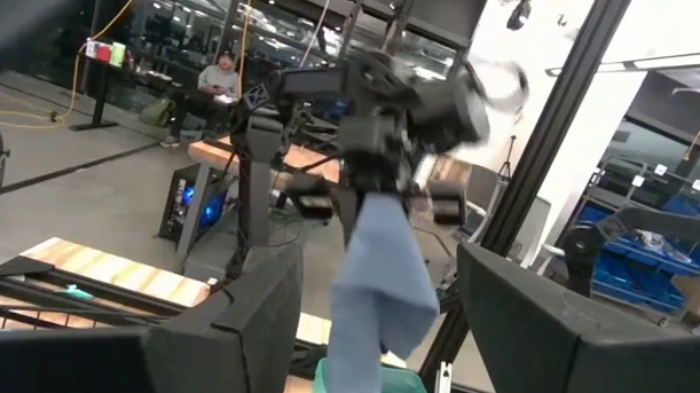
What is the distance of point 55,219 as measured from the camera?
2363mm

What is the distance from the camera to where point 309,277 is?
9.306 ft

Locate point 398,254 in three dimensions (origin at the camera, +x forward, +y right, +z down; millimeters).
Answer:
(324, 42, 51)

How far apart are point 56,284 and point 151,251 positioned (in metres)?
1.934

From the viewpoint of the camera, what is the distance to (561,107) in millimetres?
498

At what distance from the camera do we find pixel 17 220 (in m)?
2.217

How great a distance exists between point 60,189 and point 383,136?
3231 mm

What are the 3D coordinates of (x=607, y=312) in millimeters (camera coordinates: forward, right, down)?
(65, 46, 21)

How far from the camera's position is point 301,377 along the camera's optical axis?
25.02 inches

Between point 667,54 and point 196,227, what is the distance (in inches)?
130.20

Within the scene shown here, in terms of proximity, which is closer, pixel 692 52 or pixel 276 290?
pixel 276 290

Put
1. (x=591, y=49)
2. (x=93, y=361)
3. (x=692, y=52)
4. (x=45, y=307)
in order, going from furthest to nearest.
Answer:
(x=692, y=52), (x=45, y=307), (x=591, y=49), (x=93, y=361)

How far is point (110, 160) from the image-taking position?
3533mm

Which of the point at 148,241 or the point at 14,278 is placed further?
the point at 148,241

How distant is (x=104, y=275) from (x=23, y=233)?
6.598 ft

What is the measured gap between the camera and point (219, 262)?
2222 mm

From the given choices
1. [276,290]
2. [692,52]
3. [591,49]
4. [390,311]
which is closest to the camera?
[276,290]

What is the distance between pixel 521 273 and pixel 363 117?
0.284 m

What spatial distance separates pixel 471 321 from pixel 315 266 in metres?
3.023

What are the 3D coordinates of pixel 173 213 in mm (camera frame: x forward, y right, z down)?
(2548, -1216, 118)

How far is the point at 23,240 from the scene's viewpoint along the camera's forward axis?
6.797ft

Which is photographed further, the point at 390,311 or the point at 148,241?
the point at 148,241

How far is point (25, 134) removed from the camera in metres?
3.389
